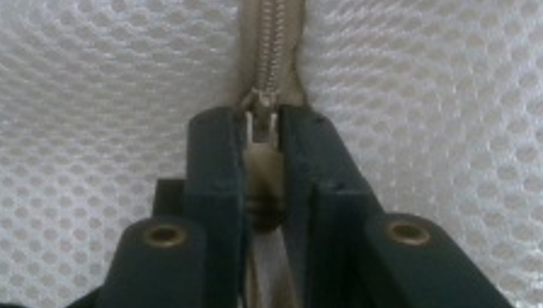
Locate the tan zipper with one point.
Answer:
(275, 6)

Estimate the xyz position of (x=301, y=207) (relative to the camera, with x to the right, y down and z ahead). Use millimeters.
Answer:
(4, 8, 82)

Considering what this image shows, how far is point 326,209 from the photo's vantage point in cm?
7.7

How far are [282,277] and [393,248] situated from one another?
35mm

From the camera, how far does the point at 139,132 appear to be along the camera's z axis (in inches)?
4.64

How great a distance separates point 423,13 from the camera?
10.2 centimetres

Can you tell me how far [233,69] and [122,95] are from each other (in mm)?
25

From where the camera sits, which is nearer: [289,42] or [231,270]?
[231,270]

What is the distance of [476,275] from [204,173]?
3.9 centimetres

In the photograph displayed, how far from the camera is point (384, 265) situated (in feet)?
0.22

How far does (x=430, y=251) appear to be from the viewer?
7.0 cm

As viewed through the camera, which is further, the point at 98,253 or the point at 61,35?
the point at 98,253

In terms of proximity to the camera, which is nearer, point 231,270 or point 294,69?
point 231,270

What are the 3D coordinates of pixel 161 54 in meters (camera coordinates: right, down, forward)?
(-0.022, -0.020, 0.102)

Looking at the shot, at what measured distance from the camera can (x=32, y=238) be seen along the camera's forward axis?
11.6cm

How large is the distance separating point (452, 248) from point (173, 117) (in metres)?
0.07

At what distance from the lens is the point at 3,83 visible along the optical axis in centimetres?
10.4

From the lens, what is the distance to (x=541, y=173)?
0.333 ft
